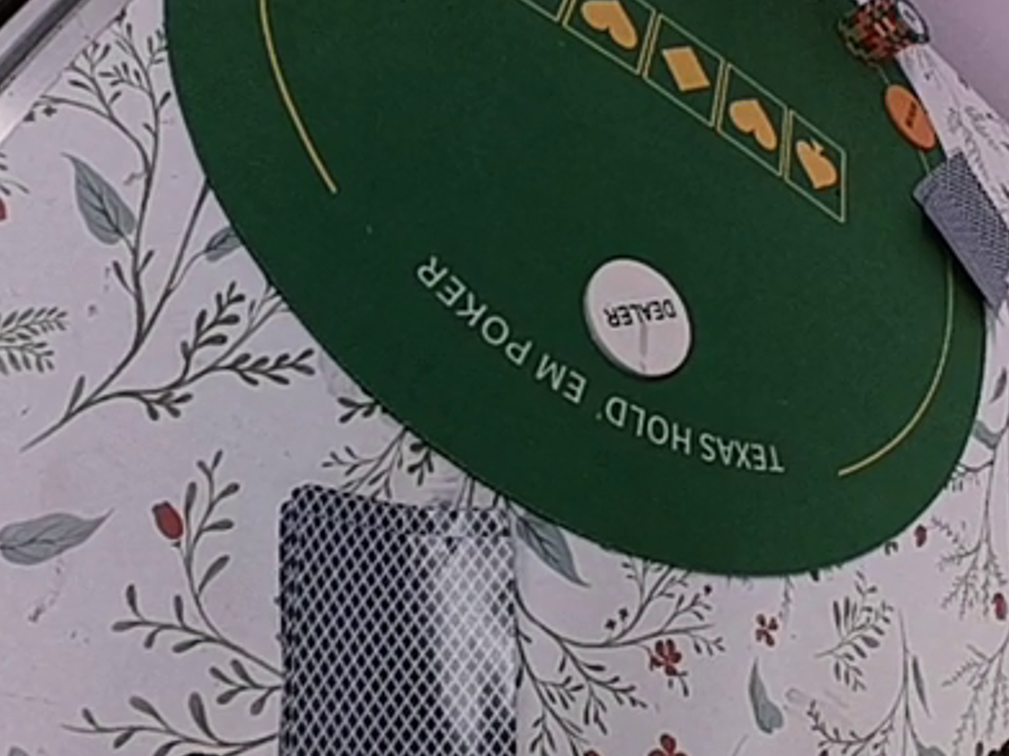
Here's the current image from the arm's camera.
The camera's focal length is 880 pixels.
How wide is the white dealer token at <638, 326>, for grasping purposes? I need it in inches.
Somewhere near 1.9 inches.
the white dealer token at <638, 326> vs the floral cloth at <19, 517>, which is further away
The white dealer token is more distant.
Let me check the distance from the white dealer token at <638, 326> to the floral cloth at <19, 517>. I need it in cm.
approx 22.1 centimetres
